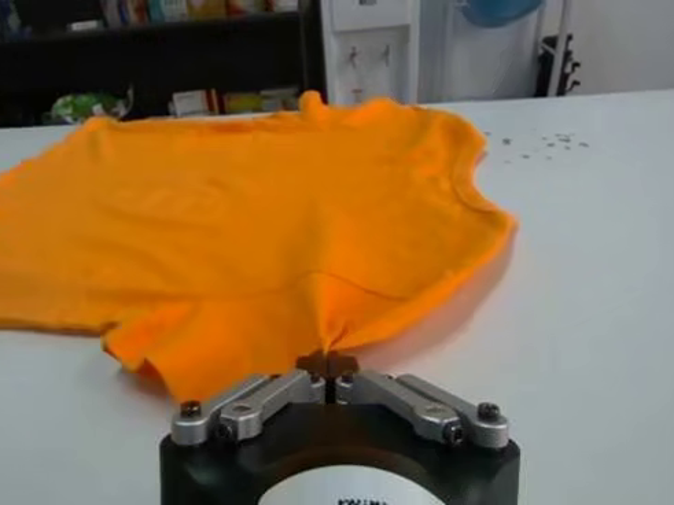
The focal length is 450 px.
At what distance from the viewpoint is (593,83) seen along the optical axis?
1792 millimetres

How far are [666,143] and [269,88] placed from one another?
1.612 meters

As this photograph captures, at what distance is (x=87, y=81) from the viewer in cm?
189.3

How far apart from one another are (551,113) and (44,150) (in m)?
0.639

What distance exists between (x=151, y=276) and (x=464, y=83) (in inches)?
70.54

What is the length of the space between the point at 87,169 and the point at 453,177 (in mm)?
406

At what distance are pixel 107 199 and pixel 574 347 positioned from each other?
1.333 ft

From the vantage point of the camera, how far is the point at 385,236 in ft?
1.100

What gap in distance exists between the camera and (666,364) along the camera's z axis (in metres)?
0.225

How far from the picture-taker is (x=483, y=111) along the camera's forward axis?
56.2 centimetres

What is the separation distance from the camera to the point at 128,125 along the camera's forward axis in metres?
0.617

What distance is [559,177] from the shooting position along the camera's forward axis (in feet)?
1.310

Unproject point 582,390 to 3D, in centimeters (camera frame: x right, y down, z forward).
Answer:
(11.3, 6.4, 21.4)

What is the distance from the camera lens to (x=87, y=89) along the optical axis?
191.5 centimetres

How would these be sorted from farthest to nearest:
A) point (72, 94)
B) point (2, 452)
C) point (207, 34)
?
point (72, 94) → point (207, 34) → point (2, 452)

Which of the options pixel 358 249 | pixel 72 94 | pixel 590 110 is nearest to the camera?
pixel 358 249

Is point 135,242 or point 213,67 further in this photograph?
point 213,67

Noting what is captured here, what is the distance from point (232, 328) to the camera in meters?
0.256

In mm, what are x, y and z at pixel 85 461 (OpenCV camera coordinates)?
(-114, 95, 194)

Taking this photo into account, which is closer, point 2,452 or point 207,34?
point 2,452

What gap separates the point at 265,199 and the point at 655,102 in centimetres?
46.9

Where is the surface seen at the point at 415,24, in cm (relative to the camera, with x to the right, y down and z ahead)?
(23.4, -69.1, 137.7)
